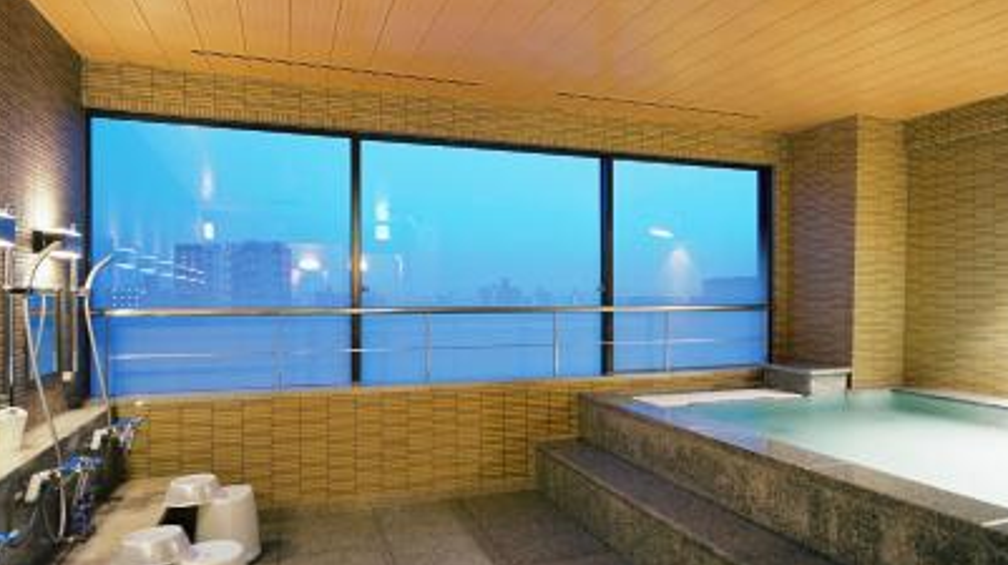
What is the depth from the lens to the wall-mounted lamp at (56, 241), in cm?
279.1
